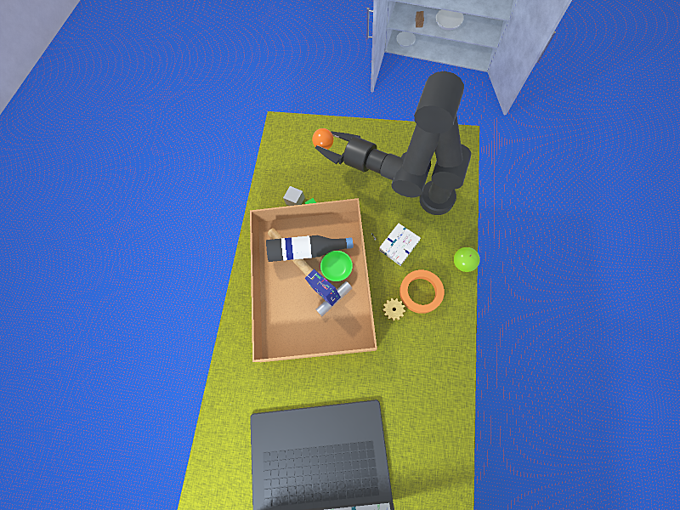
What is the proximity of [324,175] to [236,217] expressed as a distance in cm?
89.2

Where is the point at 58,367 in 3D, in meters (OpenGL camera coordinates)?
(-1.309, -0.523, -1.642)

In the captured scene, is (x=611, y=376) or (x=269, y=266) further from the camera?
(x=611, y=376)

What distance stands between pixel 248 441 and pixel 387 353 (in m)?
0.403

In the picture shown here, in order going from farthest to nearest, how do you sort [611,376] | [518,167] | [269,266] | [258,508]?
1. [518,167]
2. [611,376]
3. [269,266]
4. [258,508]

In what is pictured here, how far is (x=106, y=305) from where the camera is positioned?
1.719 metres

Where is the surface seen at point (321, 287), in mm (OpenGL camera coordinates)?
(-45, -80, -862)

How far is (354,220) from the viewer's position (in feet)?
3.351

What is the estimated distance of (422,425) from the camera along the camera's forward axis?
853 mm

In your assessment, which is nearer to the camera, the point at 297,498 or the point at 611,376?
the point at 297,498

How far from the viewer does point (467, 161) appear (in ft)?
2.738

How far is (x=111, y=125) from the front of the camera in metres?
2.046

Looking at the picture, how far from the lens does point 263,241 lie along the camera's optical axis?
3.340 ft

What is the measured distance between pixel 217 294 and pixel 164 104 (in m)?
1.210

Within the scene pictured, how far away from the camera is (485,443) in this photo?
1.448 meters

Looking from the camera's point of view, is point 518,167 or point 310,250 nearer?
point 310,250

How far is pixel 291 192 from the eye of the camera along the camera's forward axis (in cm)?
101.7

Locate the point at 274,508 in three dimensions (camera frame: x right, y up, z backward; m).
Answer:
(-0.151, -0.580, -0.808)

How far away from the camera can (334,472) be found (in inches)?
32.43

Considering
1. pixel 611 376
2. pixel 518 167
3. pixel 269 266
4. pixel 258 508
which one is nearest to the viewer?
pixel 258 508

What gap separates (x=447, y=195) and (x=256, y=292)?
0.569m

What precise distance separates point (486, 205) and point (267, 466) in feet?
4.901

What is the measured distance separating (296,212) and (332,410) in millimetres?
531
